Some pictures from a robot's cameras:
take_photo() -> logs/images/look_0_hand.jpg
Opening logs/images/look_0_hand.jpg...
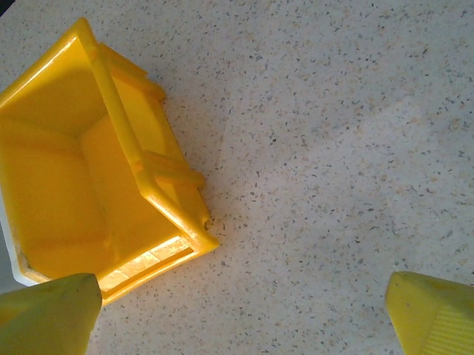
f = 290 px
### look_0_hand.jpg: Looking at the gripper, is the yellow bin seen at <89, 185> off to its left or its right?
left

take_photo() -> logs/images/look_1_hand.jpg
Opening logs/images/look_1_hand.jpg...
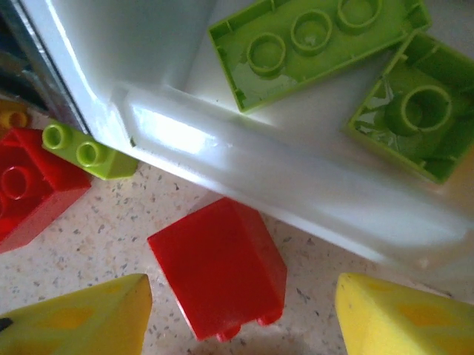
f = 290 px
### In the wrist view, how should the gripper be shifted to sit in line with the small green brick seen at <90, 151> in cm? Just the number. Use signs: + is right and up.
-5.7, 3.4

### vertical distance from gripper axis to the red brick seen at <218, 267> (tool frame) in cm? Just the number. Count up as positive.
0.7

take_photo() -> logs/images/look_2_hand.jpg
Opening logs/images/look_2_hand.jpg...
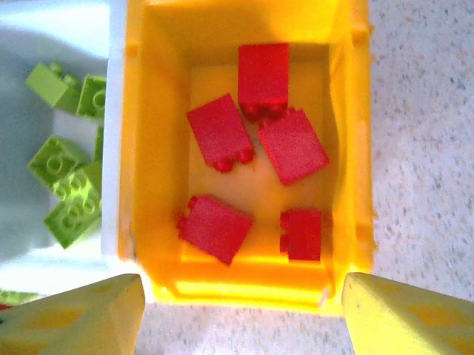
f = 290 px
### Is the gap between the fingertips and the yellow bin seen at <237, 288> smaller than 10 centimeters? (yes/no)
Yes

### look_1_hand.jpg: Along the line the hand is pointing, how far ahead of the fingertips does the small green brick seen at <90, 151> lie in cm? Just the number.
3.4

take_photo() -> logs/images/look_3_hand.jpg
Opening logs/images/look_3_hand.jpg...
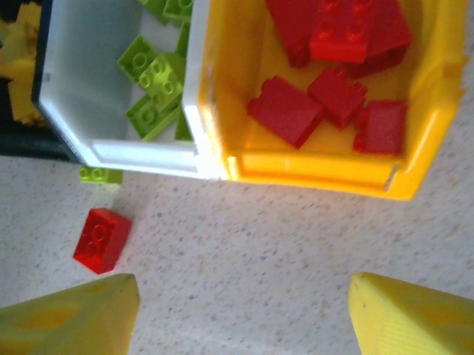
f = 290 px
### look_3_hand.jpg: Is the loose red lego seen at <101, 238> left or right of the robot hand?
left

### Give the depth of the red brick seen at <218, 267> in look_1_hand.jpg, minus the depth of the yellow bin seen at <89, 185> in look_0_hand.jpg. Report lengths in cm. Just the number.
-18.1

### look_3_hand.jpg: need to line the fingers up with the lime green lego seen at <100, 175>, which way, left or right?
left

